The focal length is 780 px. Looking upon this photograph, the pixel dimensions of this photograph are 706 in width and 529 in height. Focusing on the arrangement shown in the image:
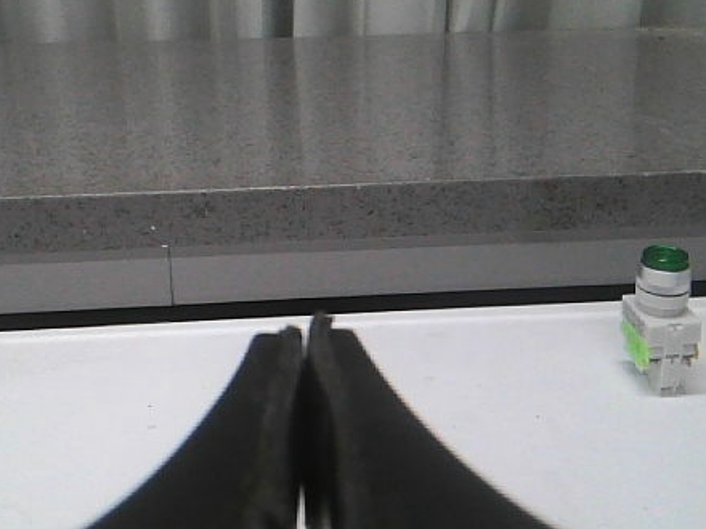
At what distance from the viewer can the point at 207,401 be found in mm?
458

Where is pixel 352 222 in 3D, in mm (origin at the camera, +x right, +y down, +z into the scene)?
(-1, -28, 519)

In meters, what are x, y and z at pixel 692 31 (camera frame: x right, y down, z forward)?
(0.465, -0.322, 1.098)

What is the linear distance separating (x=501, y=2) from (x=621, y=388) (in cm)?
76.9

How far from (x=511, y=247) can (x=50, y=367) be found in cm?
31.3

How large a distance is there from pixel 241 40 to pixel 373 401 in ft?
3.384

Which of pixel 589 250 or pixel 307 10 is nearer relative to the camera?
pixel 589 250

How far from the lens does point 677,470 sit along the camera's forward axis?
41.2 centimetres

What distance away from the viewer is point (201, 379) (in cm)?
47.8

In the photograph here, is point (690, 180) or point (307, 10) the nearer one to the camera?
point (690, 180)

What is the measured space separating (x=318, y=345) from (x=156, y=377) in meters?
0.386

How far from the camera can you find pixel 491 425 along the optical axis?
1.451 feet

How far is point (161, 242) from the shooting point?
51.1 centimetres

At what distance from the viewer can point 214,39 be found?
110.1 cm

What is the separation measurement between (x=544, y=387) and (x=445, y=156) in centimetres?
18.1

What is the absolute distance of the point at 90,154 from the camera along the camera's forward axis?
57.0cm

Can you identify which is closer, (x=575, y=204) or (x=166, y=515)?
(x=166, y=515)

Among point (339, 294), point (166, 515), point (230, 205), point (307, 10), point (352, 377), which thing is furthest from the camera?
point (307, 10)

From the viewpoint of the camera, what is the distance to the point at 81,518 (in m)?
0.374

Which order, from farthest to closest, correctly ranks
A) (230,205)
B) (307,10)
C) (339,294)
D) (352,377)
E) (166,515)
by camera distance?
(307,10), (339,294), (230,205), (352,377), (166,515)

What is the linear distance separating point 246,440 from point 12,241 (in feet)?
1.507

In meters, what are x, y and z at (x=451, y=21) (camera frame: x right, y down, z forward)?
(0.142, -0.348, 1.116)

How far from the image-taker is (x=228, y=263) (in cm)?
53.1
